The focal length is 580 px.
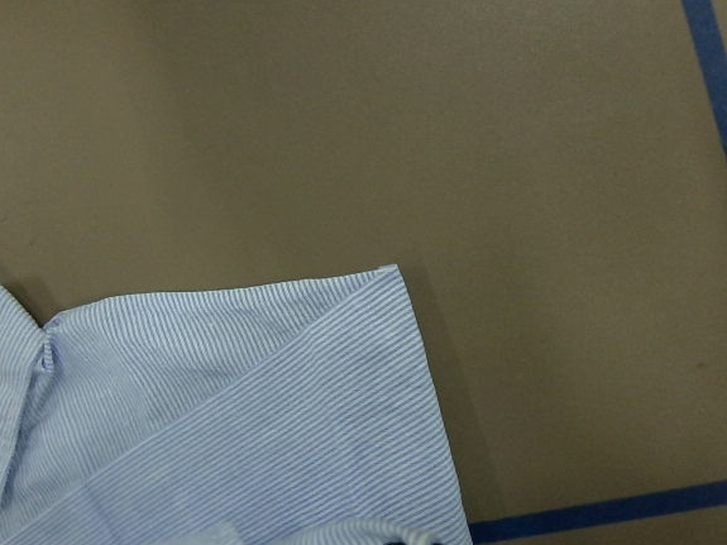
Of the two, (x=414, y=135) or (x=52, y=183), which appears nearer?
(x=414, y=135)

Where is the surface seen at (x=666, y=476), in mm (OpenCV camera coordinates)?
(123, 83, 238)

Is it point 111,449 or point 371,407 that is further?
point 111,449

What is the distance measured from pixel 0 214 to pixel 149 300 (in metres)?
0.10

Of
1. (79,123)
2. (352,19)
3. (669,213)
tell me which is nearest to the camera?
(669,213)

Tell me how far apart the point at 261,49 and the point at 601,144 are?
0.15m

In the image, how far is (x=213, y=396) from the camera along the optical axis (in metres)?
0.28

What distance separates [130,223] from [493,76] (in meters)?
0.18

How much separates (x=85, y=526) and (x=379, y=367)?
0.580 ft

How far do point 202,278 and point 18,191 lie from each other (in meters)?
0.11

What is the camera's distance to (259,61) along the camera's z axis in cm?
26.5

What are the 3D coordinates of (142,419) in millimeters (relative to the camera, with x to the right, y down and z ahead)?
(-109, 72, 290)

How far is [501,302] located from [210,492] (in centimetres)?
16.3

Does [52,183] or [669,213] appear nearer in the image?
[669,213]

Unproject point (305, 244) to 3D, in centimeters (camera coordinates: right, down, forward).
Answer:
(-2.6, -1.3, 26.6)

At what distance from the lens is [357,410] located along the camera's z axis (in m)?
0.26

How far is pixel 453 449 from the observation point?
256mm

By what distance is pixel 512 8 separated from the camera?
0.24 meters

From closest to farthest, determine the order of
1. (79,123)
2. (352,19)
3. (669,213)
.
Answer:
1. (669,213)
2. (352,19)
3. (79,123)

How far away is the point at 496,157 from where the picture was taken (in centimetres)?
24.5

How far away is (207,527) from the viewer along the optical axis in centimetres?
28.0

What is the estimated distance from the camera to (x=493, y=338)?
0.25 metres

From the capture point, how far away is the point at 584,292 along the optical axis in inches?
9.47
